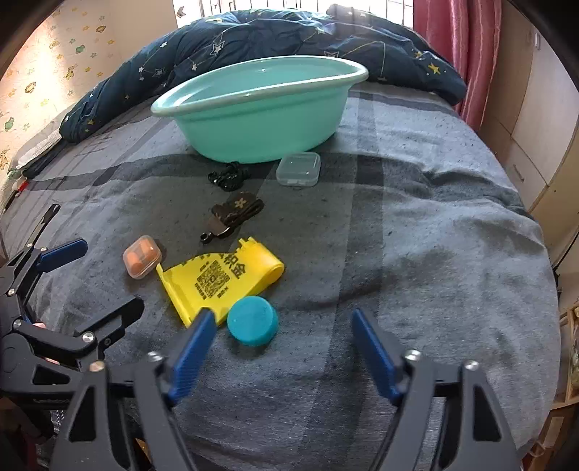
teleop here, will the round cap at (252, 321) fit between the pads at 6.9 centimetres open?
Yes.

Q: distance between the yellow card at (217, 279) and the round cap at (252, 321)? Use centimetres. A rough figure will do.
4

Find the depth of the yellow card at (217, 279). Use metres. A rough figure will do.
0.15

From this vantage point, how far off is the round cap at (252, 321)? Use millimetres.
125

